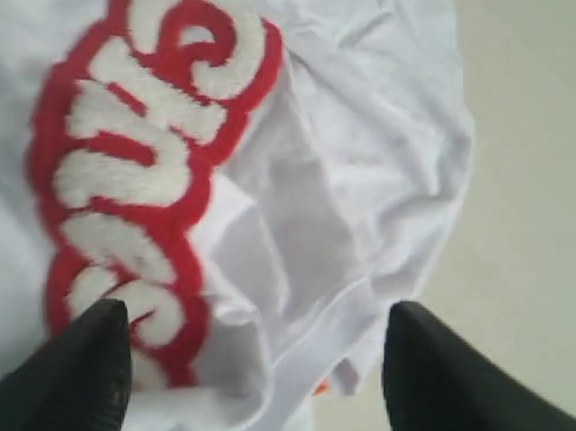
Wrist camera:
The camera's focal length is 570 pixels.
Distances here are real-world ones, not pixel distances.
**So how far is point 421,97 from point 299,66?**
Roughly 8.3 centimeters in a straight line.

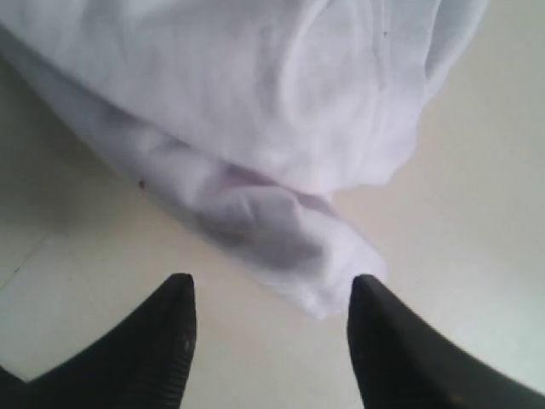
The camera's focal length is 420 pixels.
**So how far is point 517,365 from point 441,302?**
Roughly 5.4 centimeters in a straight line.

